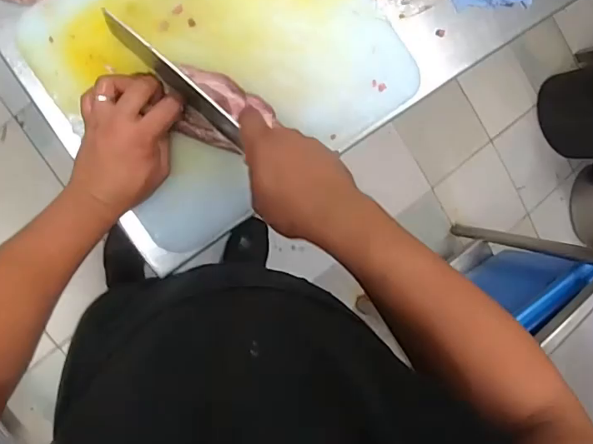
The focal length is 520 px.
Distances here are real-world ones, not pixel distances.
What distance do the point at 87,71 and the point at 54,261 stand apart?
0.737 feet

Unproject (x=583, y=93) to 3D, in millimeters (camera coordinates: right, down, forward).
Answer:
(1096, -516, 1695)

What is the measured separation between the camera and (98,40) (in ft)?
1.681

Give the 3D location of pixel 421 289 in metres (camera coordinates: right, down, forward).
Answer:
(0.097, 0.050, 0.387)

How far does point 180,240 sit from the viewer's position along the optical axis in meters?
0.560

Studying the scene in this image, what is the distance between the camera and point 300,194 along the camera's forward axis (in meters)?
0.440

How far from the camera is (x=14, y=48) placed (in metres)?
0.502

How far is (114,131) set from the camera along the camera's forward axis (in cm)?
46.2

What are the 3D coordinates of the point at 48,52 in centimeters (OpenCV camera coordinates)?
(-26.5, -19.6, 50.0)

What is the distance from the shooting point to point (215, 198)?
22.81 inches

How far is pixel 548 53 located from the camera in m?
1.734

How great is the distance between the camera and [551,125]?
1.722 metres

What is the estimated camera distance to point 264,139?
1.492 feet
